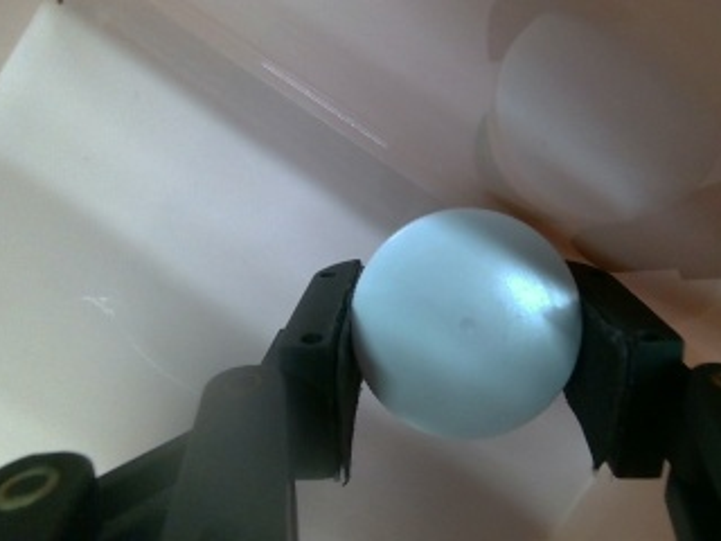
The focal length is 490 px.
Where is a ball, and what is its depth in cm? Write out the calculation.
Location: (465, 303)
Edges: (352, 324), (580, 324)
Size in pixels = 580 - 352 = 228 px
Physical size ≈ 4.0 cm
Distance from the camera = focal length · physical size / size in pixels = 490 · 4.0 / 228 = 8.6 cm
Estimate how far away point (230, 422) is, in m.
0.061
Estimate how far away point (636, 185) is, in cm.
13.9
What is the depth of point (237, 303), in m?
0.141
